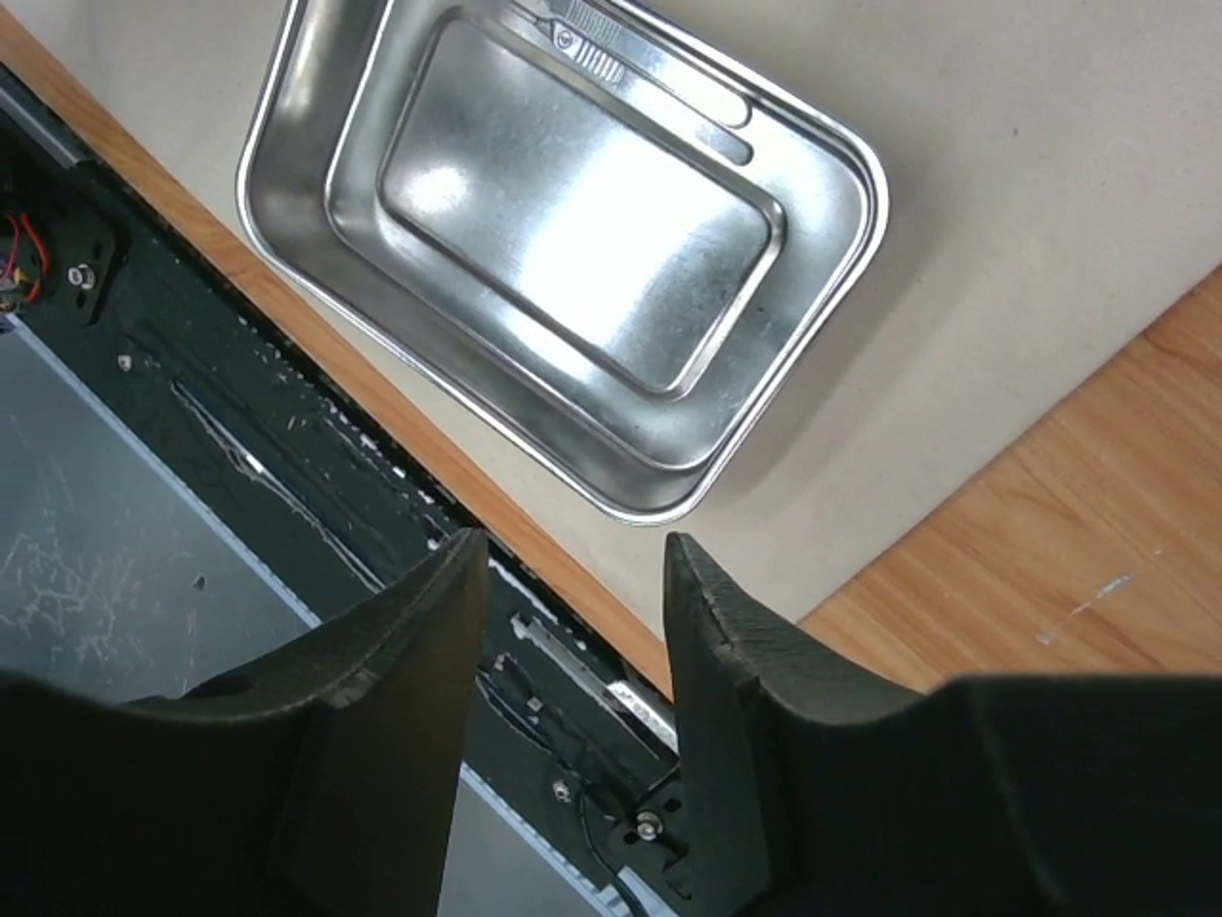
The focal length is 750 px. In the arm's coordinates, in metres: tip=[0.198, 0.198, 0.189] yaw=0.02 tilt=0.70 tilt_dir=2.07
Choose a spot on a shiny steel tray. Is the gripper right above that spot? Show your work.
Shiny steel tray: pixel (596, 228)
Spot straight below the gripper: (742, 400)
Error right in the image ~ -0.064 m
Error up in the image ~ 0.068 m
Image right, in the arm's axes = (cos(yaw), sin(yaw)) = (cos(0.02), sin(0.02)) = (1.000, 0.020)
Image up, in the arm's axes = (-sin(yaw), cos(yaw)) = (-0.020, 1.000)
Move = error right * image right + error up * image up = -0.064 * (1.000, 0.020) + 0.068 * (-0.020, 1.000) = (-0.065, 0.067) m
Target = tip + move = (0.198, 0.198) + (-0.065, 0.067) = (0.133, 0.265) m
Distance to move = sqrt((-0.065)**2 + 0.067**2) = 0.093 m
Lined up (within 0.02 m)? 0.093 >= 0.02, so no
